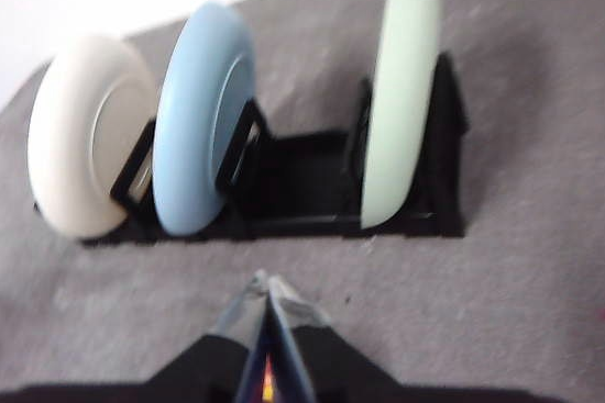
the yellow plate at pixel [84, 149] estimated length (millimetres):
181
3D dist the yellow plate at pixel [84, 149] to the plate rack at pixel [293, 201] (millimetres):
187
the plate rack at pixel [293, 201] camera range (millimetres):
455
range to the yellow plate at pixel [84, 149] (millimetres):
421
